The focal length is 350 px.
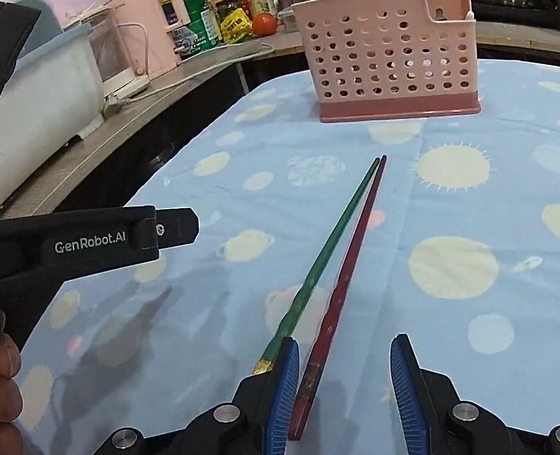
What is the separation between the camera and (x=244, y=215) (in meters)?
0.290

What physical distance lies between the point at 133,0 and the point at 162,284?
28.20 inches

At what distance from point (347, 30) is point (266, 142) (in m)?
0.153

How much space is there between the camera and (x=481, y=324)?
150 millimetres

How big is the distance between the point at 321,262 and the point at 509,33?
2.160ft

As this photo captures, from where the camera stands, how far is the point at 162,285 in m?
0.257

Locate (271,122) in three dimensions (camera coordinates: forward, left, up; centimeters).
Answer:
(43.7, 1.5, 13.6)

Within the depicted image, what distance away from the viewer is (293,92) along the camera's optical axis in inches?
20.53

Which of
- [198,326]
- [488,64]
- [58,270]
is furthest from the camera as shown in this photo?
[488,64]

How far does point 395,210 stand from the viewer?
237 mm

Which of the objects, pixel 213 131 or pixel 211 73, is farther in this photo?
pixel 211 73

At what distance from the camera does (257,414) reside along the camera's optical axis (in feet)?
0.256

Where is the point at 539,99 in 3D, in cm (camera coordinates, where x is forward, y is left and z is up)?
(31.2, -30.1, 16.7)

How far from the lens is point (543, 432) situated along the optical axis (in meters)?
0.096

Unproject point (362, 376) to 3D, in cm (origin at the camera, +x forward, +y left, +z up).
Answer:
(15.3, -3.8, -7.2)

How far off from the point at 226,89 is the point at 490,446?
79.7 cm

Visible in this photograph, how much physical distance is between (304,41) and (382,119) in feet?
0.402

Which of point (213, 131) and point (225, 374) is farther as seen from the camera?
point (213, 131)

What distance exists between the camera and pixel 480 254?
0.182 metres

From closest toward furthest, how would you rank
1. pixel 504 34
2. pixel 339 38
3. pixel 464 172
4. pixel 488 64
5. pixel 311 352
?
pixel 311 352 < pixel 464 172 < pixel 339 38 < pixel 488 64 < pixel 504 34

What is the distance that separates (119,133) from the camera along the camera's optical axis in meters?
0.429

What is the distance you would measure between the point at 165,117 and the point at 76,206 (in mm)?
297
